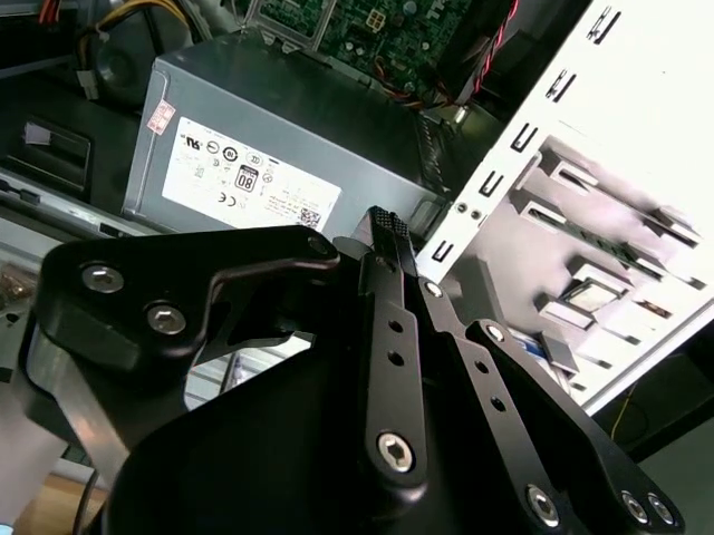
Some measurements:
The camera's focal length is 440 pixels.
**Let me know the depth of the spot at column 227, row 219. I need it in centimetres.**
21.8 centimetres

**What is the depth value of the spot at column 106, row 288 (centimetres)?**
7.2 centimetres

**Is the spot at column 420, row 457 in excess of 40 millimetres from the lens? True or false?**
true

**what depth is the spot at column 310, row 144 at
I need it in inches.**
7.7 inches

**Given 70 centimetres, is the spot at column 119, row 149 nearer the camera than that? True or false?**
true

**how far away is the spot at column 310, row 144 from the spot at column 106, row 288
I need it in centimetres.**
13.8 centimetres

